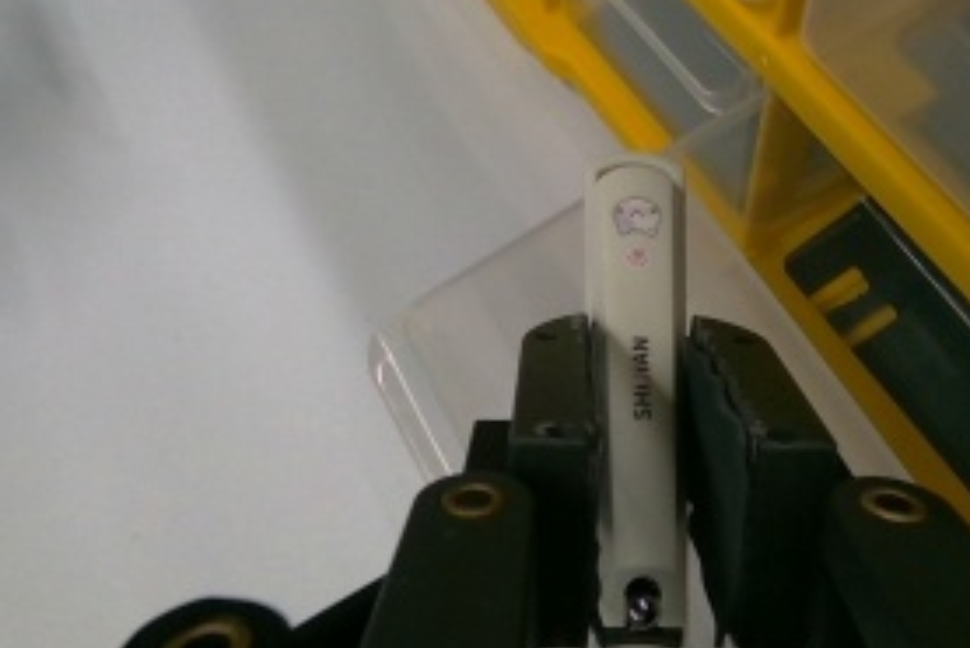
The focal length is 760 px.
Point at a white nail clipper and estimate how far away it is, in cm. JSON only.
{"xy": [632, 197], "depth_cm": 9.5}
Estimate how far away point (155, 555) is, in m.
0.260
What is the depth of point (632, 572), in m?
0.089
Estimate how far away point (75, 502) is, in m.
0.271
